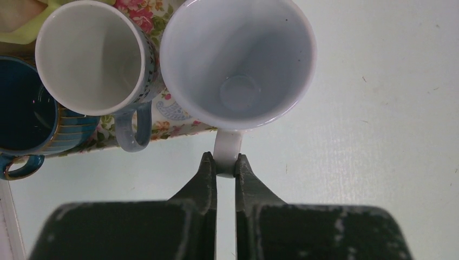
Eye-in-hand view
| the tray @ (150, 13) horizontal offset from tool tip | Left: 7.5 centimetres |
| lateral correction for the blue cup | Left |
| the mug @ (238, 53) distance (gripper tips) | 7.0 centimetres |
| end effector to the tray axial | 14.7 centimetres |
